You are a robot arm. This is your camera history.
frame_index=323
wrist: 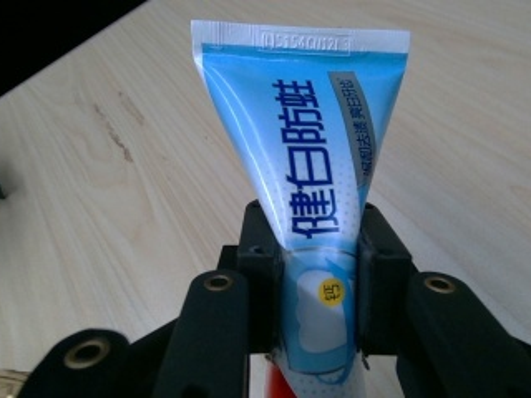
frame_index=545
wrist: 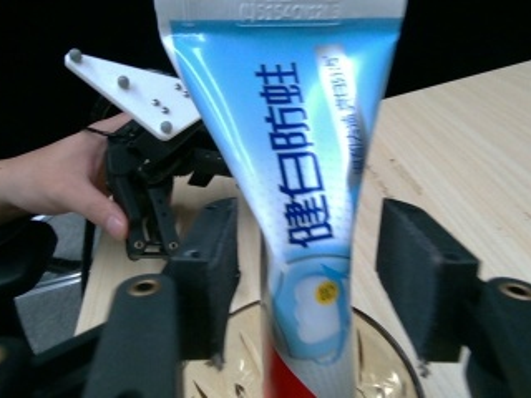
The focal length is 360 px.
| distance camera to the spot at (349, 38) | 4 inches |
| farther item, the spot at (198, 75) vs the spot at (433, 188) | The spot at (433, 188) |
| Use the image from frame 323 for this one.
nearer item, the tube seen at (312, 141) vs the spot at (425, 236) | The tube seen at (312, 141) |
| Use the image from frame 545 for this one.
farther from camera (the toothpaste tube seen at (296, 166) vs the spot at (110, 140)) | The spot at (110, 140) |
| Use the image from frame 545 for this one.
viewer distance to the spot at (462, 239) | 10 inches |
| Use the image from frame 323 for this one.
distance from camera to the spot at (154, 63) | 13 inches |
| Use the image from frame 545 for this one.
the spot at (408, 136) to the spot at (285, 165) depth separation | 11 inches |
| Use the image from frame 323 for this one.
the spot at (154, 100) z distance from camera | 12 inches |
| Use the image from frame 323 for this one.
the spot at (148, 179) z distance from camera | 10 inches |
